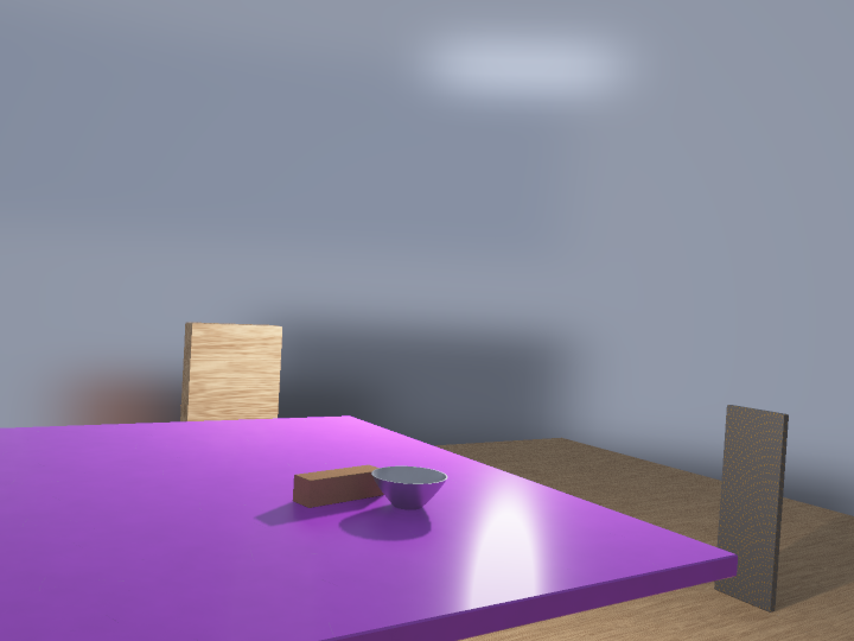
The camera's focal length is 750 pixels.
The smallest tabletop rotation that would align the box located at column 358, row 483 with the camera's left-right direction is 43 deg.
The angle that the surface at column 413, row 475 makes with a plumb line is 33 deg.
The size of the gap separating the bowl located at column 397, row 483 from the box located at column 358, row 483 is 0.010 meters.
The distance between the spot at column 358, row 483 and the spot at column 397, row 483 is 0.097 meters.
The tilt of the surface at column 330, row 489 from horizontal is 90 deg.
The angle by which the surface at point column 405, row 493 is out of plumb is 36 deg.
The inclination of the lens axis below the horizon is 1 deg.
